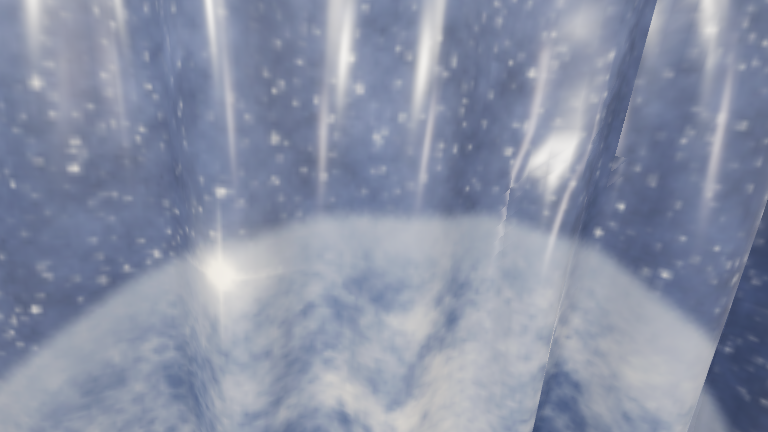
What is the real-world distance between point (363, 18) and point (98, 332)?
1.187 feet

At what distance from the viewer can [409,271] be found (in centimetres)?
29.9

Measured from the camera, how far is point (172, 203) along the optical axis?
0.310 metres

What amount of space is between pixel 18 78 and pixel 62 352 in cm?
22.8

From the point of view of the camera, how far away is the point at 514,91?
0.987 ft

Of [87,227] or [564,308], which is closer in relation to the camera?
[87,227]

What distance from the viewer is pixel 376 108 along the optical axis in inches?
11.20

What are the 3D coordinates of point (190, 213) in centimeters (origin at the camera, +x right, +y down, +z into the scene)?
(-15.9, -0.2, 28.9)

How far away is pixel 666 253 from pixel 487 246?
0.149m

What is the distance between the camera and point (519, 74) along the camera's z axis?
297mm

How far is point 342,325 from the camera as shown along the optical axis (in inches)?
13.07

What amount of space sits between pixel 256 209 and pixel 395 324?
154mm

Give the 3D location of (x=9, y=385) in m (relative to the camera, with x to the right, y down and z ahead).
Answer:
(-0.332, 0.150, 0.311)

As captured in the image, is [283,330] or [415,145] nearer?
[415,145]

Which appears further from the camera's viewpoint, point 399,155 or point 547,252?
point 547,252

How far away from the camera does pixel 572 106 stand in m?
0.296

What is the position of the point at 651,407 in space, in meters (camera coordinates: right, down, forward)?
(0.251, 0.180, 0.330)

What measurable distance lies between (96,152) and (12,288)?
0.438 feet

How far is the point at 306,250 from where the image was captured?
0.317 metres

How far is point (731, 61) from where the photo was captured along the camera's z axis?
26.1cm

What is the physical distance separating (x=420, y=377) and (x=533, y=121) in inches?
10.02
